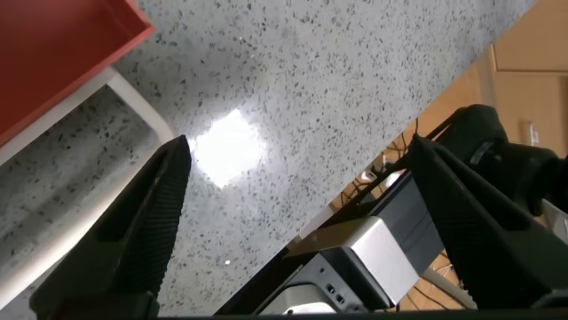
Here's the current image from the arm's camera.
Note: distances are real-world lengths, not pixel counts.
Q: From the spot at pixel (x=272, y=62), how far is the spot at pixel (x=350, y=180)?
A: 13.1 cm.
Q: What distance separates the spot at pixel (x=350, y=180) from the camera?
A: 26.7 cm.
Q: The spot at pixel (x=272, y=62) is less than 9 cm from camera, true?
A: No.
